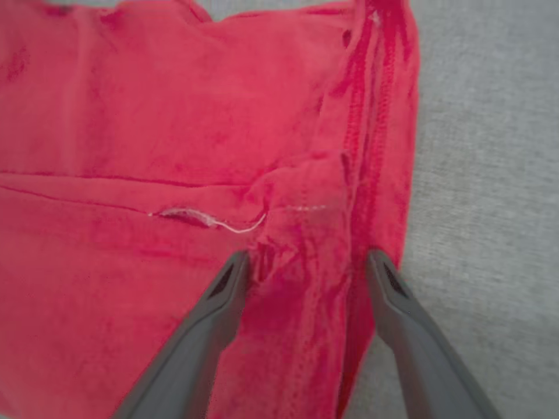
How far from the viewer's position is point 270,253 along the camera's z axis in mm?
99

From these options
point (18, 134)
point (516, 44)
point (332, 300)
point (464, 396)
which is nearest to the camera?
point (464, 396)

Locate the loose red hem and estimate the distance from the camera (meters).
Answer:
(359, 175), 0.108 meters

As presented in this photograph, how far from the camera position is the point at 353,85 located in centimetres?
11.5

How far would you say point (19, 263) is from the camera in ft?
0.427

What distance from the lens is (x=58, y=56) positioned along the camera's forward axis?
0.525 feet

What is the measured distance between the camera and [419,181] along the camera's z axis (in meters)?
0.110

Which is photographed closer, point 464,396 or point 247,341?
point 464,396

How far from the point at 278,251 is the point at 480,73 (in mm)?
117

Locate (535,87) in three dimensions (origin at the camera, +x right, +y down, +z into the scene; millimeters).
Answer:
(109, -52, 112)

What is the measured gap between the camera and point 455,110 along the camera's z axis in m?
0.116

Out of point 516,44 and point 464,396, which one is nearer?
point 464,396

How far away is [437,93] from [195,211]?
0.370 feet

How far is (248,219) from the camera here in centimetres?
10.9

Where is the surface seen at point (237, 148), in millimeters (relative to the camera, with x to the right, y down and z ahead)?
(-17, -25, 121)

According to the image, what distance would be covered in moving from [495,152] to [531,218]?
0.093 feet

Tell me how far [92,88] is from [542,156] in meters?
0.200

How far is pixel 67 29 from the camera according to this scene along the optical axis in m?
0.161
